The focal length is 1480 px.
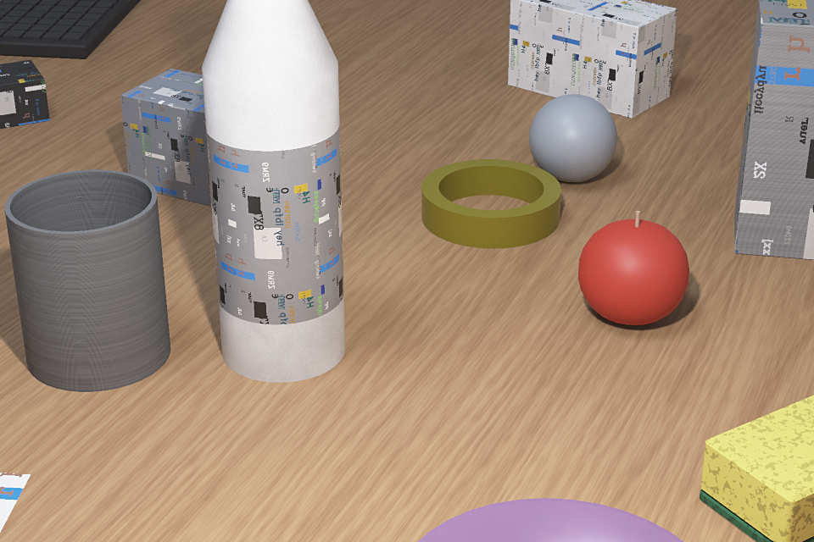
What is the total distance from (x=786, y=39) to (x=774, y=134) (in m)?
0.066

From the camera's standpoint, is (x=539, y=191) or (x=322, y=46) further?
(x=539, y=191)

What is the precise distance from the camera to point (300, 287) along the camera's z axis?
2.808 ft

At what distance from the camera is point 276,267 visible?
0.846 metres

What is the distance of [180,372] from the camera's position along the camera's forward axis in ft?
2.931

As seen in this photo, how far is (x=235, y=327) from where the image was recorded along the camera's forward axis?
0.876m

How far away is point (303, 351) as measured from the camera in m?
0.877

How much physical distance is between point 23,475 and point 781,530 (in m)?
0.398

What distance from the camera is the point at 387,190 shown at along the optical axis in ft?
3.677

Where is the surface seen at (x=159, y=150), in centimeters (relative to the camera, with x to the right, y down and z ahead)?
(-18.3, -8.9, 109.7)

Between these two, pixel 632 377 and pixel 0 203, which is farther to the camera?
pixel 0 203

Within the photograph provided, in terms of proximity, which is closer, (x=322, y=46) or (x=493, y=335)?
(x=322, y=46)

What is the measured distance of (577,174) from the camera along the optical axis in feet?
3.634

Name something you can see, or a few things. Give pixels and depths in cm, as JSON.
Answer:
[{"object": "ball", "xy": [573, 138], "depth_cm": 109.1}, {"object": "box", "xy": [593, 51], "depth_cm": 124.4}]

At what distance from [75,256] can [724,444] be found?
36.9cm

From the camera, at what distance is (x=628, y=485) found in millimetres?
792

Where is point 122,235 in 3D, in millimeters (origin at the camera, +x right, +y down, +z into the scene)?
(-161, -20, 838)

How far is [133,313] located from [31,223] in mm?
90
